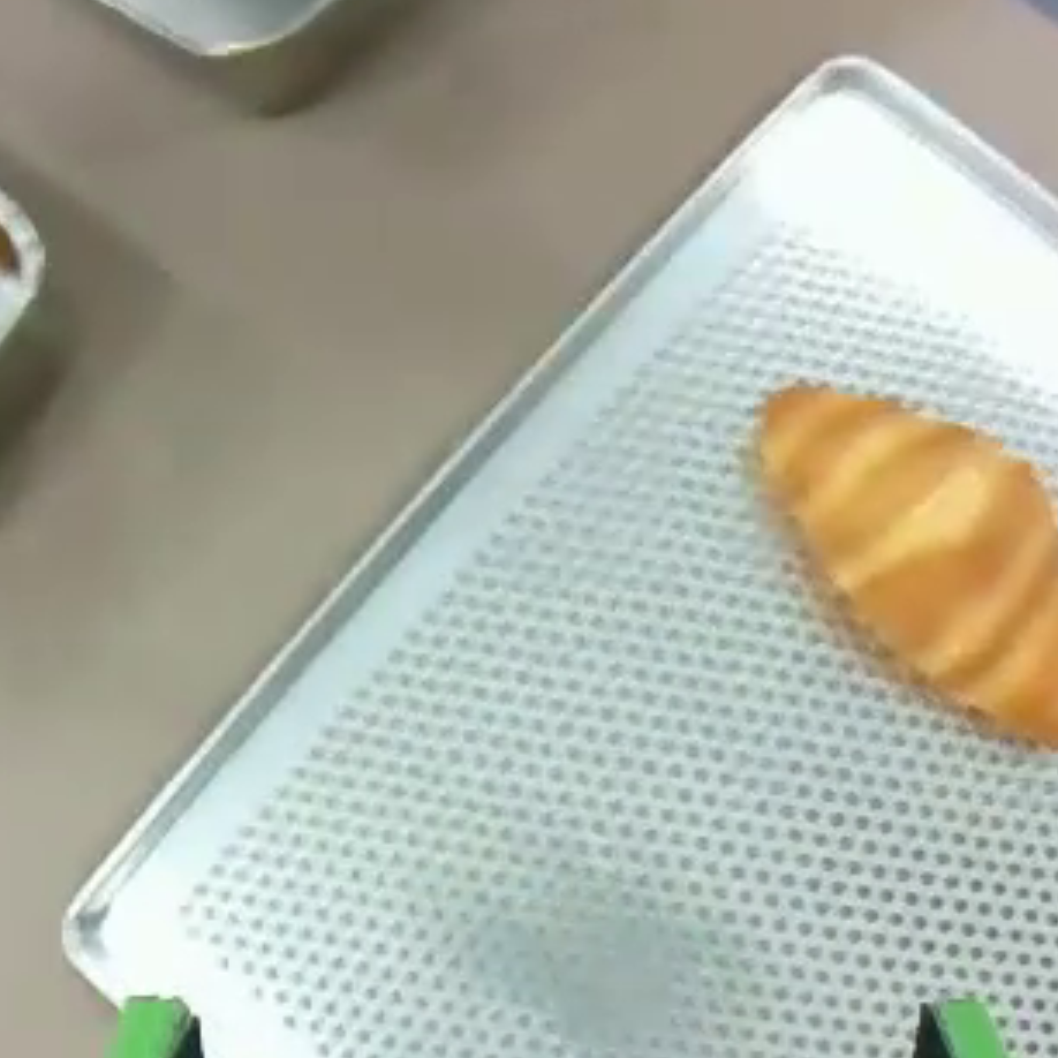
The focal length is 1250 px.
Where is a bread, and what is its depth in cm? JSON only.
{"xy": [931, 537], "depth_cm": 34.6}
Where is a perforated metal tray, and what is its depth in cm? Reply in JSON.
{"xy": [554, 900], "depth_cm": 38.2}
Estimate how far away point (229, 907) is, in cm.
38.3
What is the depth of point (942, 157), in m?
0.41
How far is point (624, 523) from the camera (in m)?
0.40
